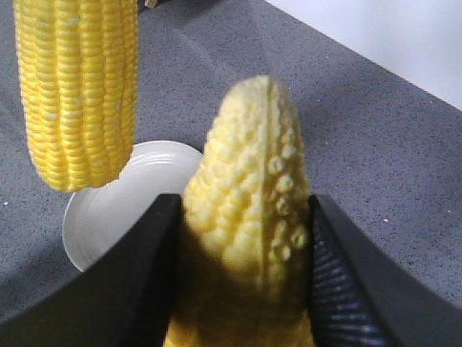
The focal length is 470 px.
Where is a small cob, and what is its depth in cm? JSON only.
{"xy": [244, 236], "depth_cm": 10.1}
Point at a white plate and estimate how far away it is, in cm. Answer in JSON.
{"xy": [100, 214], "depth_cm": 60.4}
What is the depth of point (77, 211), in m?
0.602
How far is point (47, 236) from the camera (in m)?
0.609
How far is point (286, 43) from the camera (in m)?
0.779
